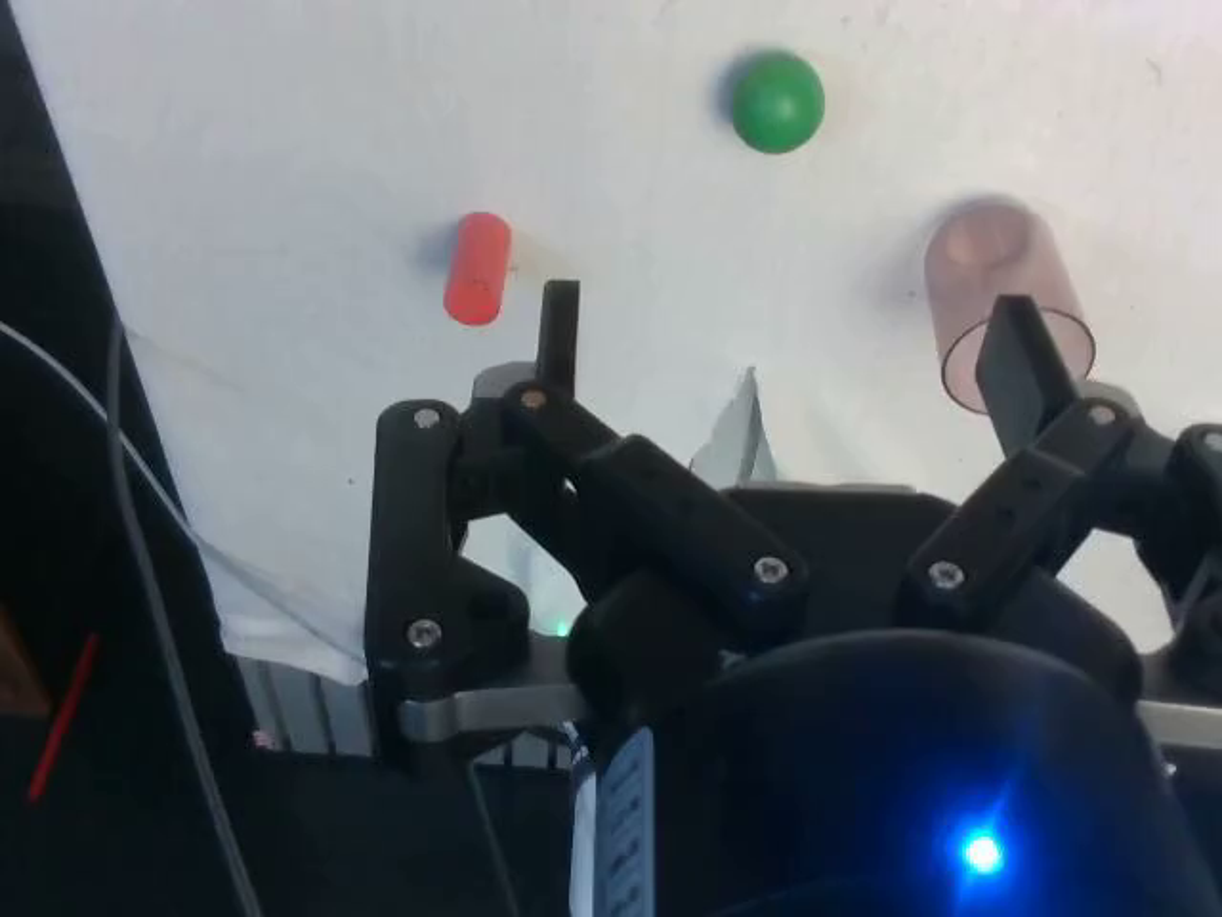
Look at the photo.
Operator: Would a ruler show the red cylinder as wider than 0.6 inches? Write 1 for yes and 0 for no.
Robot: 1
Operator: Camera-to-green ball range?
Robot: 20.4 inches
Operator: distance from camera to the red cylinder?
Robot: 23.0 inches
